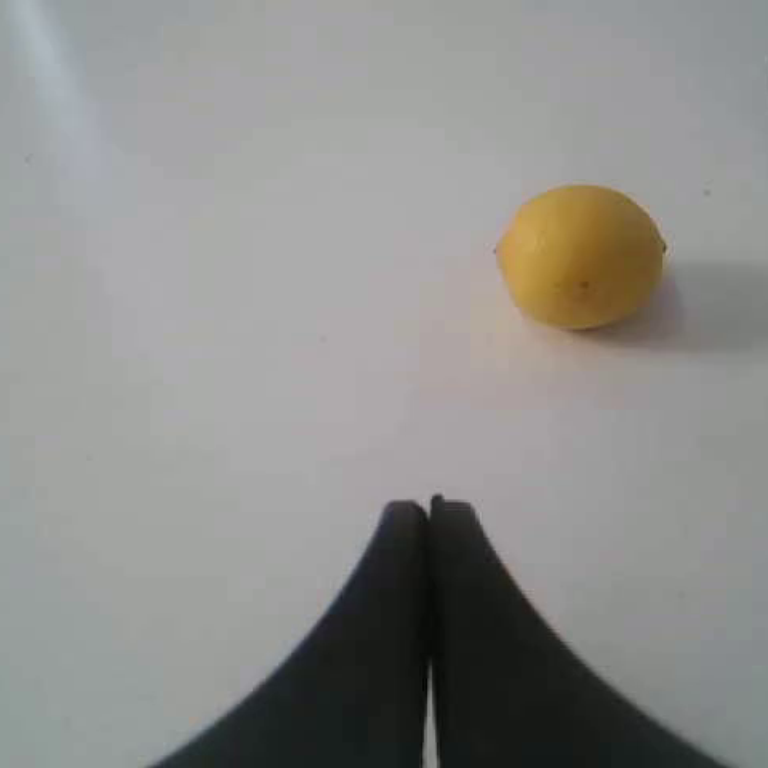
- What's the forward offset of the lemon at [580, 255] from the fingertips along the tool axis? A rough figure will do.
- Estimated 17 cm.
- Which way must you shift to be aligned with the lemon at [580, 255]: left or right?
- I'm going with right.
